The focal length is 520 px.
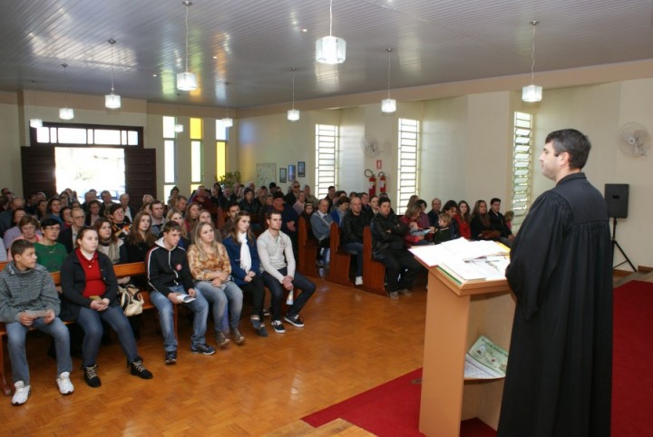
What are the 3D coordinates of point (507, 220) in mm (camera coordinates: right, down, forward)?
(3382, 42, 9781)

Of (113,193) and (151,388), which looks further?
(113,193)

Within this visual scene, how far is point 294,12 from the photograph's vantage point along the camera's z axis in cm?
614

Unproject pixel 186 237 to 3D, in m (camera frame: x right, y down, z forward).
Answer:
(-1.58, 0.22, 5.92)

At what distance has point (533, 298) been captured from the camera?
2268 mm

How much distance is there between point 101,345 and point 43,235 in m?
1.30

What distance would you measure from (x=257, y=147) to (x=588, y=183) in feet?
46.8

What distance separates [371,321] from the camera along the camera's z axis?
6055 mm

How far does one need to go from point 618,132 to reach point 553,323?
795 centimetres

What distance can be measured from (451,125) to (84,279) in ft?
31.4

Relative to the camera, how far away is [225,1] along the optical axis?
19.1 feet

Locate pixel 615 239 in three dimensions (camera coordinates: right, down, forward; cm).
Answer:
(501, 37, 907)

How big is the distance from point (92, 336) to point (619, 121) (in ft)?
28.5

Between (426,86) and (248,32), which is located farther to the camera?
(426,86)

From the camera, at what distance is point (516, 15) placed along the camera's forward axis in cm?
611

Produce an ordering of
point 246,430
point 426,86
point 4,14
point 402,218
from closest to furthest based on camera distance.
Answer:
point 246,430, point 4,14, point 402,218, point 426,86

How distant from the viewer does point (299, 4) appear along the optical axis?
584 centimetres

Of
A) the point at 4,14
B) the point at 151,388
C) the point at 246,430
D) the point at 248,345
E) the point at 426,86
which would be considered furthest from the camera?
the point at 426,86

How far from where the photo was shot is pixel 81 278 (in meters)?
4.46

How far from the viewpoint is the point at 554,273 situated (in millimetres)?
2301

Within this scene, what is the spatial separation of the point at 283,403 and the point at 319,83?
28.0 feet

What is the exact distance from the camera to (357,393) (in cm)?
414

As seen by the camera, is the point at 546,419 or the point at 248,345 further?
the point at 248,345
